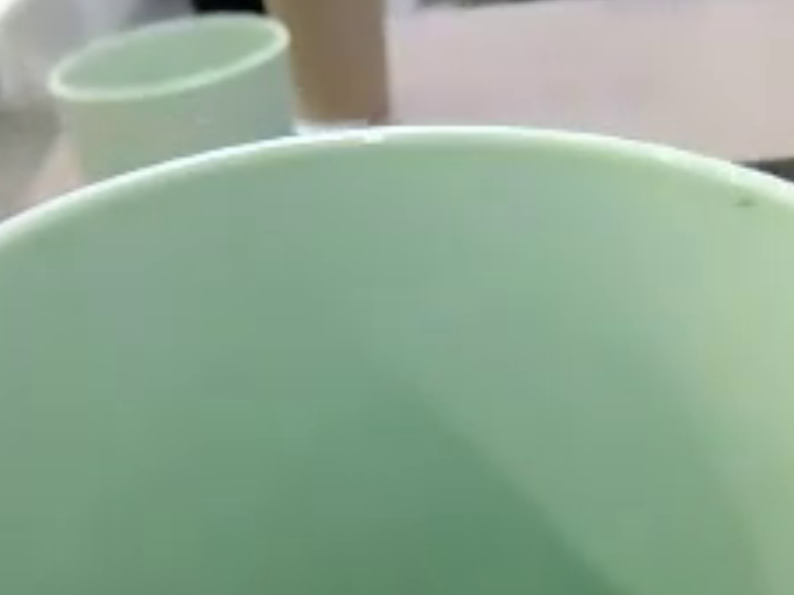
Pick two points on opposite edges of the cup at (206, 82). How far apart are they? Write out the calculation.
True size ~ 8.1 cm
Endpoints: (60, 118), (288, 63)
Size in the image = sqrt((288 - 60)**2 + (118 - 63)**2) = 235 px
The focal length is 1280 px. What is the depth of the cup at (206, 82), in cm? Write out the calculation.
Distance = focal length * true size / size in the image = 1280 * 8.1 / 235 = 44.1 cm
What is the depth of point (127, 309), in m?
0.113
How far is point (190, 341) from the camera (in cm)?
11.7
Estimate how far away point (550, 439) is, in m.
0.124
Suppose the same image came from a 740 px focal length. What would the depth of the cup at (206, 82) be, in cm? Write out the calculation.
Distance = focal length * true size / size in the image = 740 * 8.1 / 235 = 25.5 cm
